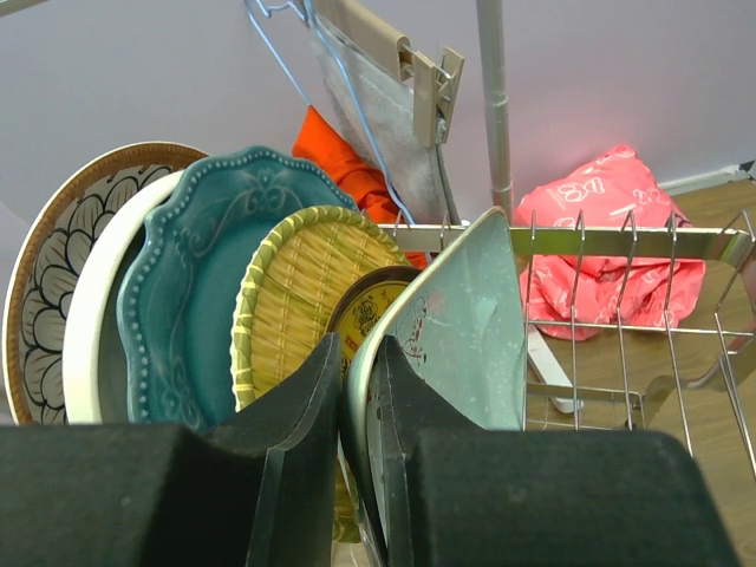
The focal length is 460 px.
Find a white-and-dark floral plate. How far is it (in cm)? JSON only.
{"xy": [62, 236], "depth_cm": 20.1}
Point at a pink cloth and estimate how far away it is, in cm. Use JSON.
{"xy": [612, 186], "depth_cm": 70.8}
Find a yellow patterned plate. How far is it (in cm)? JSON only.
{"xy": [321, 248], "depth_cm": 25.6}
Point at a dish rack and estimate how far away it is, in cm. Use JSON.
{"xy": [639, 401], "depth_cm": 52.5}
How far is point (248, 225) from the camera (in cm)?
24.3
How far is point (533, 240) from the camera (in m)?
0.32
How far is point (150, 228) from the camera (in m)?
0.18
